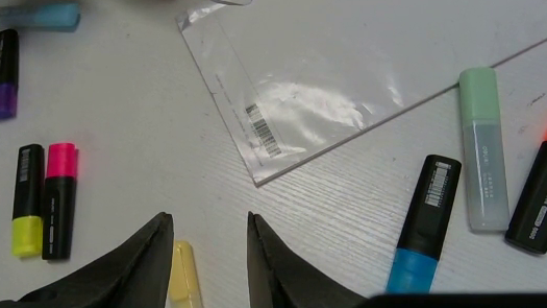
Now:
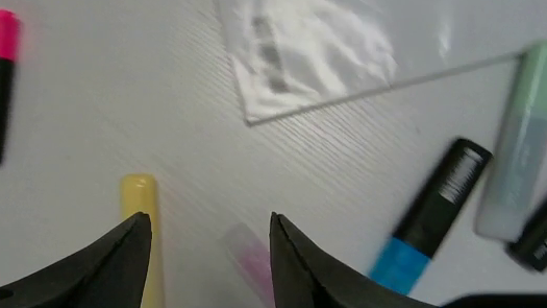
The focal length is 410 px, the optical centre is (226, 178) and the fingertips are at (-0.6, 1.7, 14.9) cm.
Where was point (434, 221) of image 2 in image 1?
[428, 226]
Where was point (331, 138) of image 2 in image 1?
[325, 181]
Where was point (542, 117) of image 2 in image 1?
[488, 123]
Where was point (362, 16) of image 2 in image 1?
[324, 87]
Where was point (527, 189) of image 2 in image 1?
[499, 180]
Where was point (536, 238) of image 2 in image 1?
[525, 221]
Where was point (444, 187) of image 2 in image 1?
[427, 196]
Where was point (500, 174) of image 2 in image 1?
[473, 176]
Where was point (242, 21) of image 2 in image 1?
[237, 111]
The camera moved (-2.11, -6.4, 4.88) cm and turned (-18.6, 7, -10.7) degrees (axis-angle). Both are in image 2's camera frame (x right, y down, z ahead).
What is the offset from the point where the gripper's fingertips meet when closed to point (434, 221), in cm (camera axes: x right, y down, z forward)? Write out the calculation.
Same point in image 1: (428, 226)
Lens distortion: small
Without the rotation = (428, 226) rotated by (18.6, -7, 10.7) degrees = (370, 124)
Disparity in y = 124 - 221 = -97 px
Pixels from centre = 124 - 178 = -54 px
Depth = (focal length · move down - pixels from centre · move ahead) / disparity = (410 · (-6.4) - (-54) · 4.88) / (-97) = (-2624 - (-263.52)) / (-97) = -2360.48 / (-97) = 24.3 cm
Right of the camera ≈ 12.5 cm
Down from the camera ≈ 2.6 cm
From the fingertips = (right, down, depth) - fingertips = (12.5, 2.6, 24.3) - (-0.6, 1.7, 14.9) = (13.1, 0.9, 9.4) cm
Between the fingers? no
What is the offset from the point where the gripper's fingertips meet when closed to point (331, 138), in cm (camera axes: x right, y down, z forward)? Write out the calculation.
Same point in image 1: (325, 181)
Lens distortion: small
Without the rotation = (325, 181) rotated by (18.6, -7, 10.7) degrees = (287, 60)
Disparity in y = 60 - 138 = -78 px
Pixels from centre = 60 - 178 = -118 px
Depth = (focal length · move down - pixels from centre · move ahead) / disparity = (410 · (-6.4) - (-118) · 4.88) / (-78) = (-2624 - (-575.84)) / (-78) = -2048.16 / (-78) = 26.3 cm
Right of the camera = (x - centre x) · depth / focal length = (331 - 226) · 26.3 / 410 = 6.7 cm
Down from the camera = (y - centre y) · depth / focal length = (138 - 178) · 26.3 / 410 = -2.6 cm
From the fingertips = (right, down, depth) - fingertips = (6.7, -2.6, 26.3) - (-0.6, 1.7, 14.9) = (7.3, -4.3, 11.4) cm
Between the fingers? no
